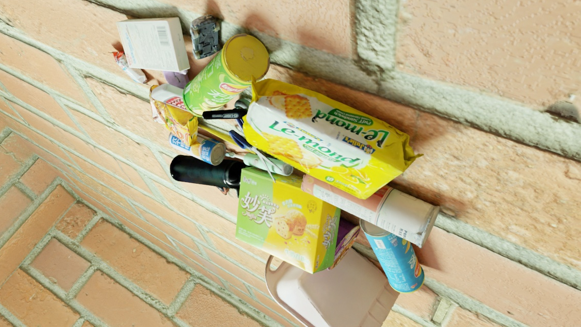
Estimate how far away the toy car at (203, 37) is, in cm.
70.0
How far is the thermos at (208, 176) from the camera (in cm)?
109.5
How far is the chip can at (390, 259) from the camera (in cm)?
86.9
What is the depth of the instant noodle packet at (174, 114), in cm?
99.4
